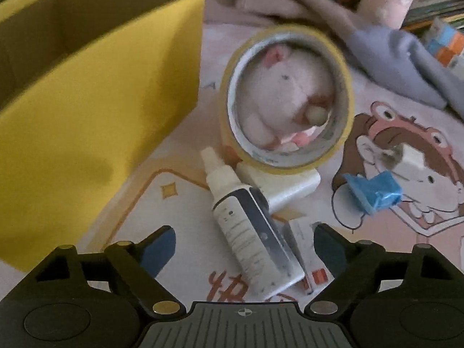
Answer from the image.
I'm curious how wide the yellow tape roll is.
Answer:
8.0 cm
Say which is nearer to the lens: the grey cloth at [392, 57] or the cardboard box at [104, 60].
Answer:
The cardboard box
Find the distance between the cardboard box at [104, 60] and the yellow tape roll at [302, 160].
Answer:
13.1 cm
